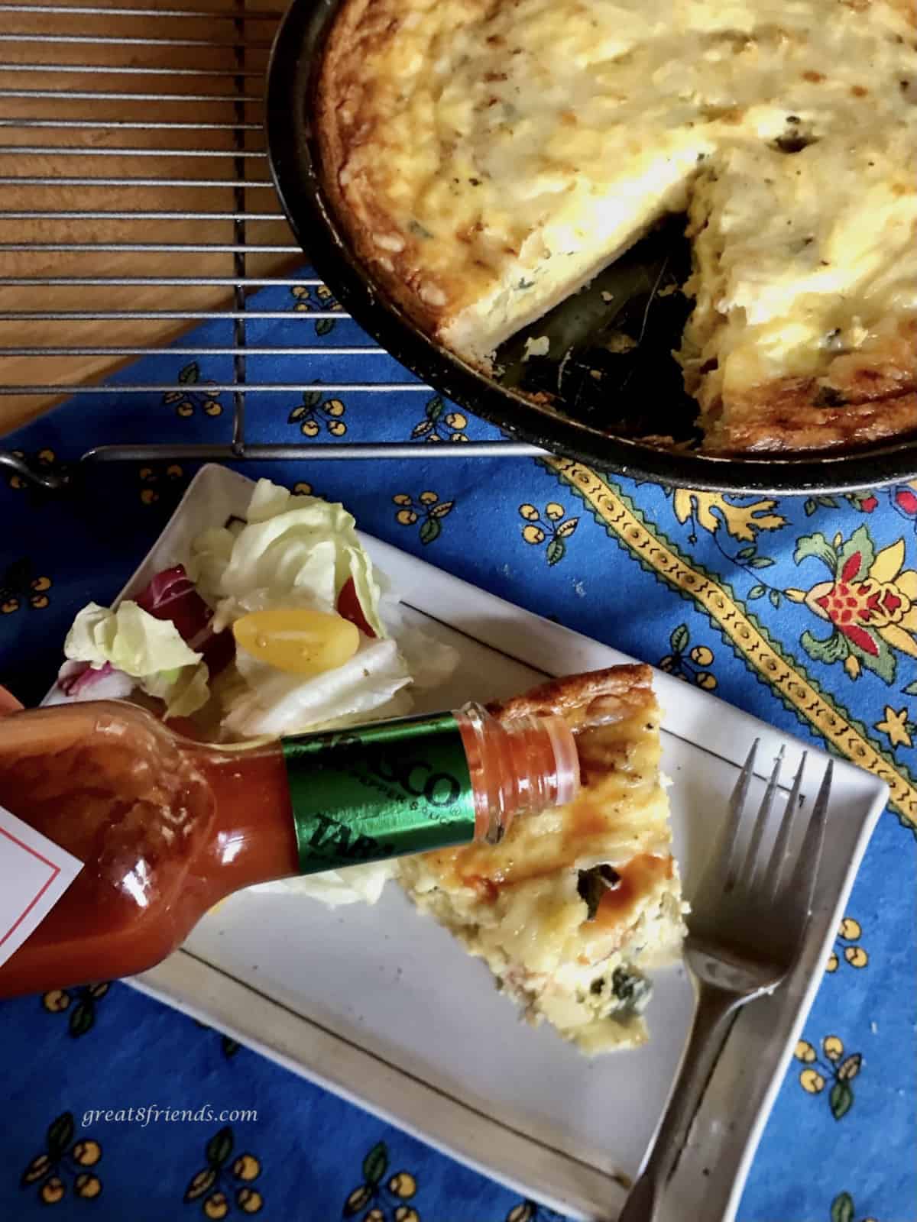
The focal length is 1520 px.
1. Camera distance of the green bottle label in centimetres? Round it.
29 cm
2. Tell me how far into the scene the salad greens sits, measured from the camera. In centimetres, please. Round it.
39 cm
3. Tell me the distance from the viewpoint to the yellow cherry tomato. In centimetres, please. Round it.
38 cm
